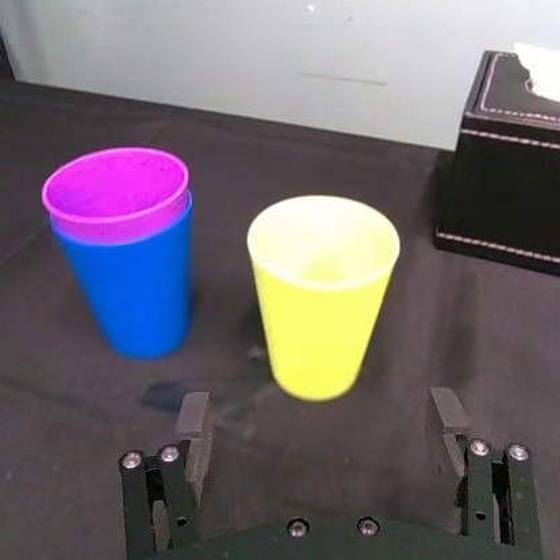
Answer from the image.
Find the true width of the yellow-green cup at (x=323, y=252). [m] Somewhere near 0.053 metres.
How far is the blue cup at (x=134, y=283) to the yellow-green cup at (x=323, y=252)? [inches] Somewhere around 3.5 inches.
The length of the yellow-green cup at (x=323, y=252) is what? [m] 0.092 metres or so.
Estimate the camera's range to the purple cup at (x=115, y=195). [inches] Depth: 10.7 inches.
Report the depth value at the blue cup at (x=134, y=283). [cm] It's roughly 23.8 centimetres from the lens.
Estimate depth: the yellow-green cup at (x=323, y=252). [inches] 10.2 inches or so.
